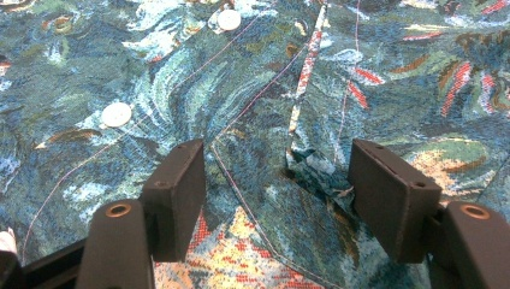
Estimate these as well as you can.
Compared to 4.4 cm, is the white button at <116, 117> wider? Answer in JSON. -> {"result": false}
